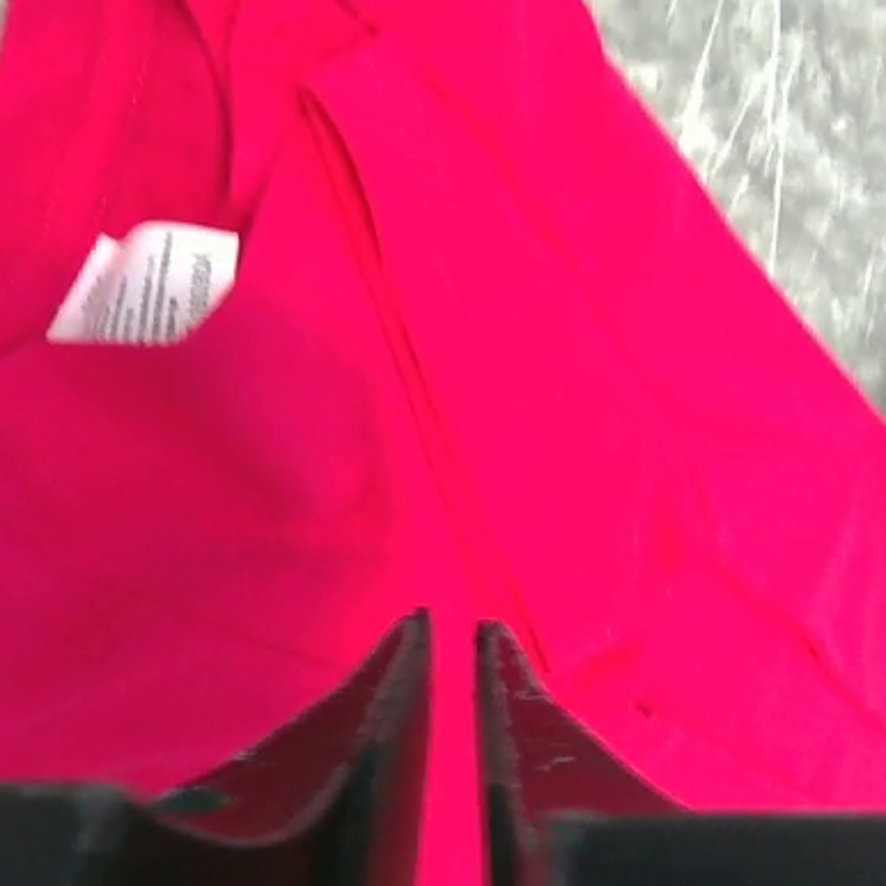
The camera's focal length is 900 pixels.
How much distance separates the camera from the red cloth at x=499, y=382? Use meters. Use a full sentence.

The red cloth at x=499, y=382 lies at roughly 0.248 meters from the camera.

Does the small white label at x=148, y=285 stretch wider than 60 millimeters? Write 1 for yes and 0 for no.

0

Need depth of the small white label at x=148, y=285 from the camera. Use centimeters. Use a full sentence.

The small white label at x=148, y=285 appears at a camera distance of 18.9 centimeters.

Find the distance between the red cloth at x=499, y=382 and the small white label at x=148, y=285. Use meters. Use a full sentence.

Going straight from the red cloth at x=499, y=382 to the small white label at x=148, y=285 covers 0.096 meters.

